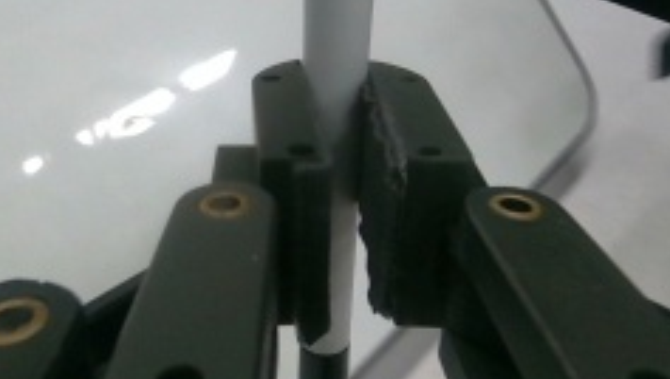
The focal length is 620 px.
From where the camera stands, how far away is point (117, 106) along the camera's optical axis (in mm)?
209

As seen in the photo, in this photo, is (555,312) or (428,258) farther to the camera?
(428,258)

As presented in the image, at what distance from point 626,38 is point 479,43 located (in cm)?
24.1

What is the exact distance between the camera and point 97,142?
202mm

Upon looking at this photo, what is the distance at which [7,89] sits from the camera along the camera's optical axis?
0.623ft

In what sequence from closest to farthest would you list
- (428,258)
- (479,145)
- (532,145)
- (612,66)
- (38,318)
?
(38,318)
(428,258)
(479,145)
(532,145)
(612,66)

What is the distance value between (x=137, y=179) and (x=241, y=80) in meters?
0.059

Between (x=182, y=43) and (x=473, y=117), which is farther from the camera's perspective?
(x=473, y=117)

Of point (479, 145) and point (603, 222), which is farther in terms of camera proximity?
point (603, 222)

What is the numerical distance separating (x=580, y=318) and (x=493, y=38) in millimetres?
289

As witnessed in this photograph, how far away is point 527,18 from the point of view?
0.350 metres

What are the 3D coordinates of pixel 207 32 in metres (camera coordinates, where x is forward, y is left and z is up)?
(0.235, 0.050, 0.061)

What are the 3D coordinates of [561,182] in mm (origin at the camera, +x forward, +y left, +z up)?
(373, -133, 5)

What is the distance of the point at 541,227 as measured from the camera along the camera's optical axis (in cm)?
7.7

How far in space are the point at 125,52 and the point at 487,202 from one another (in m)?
0.172

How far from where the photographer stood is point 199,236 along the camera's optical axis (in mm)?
71

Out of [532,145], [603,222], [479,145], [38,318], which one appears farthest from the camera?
[603,222]

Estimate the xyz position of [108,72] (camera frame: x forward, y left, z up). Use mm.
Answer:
(210, 79, 41)

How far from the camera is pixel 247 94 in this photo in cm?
23.9

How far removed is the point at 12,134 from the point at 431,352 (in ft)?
0.647

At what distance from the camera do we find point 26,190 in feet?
0.613

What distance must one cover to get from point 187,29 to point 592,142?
28.0cm

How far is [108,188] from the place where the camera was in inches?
7.92
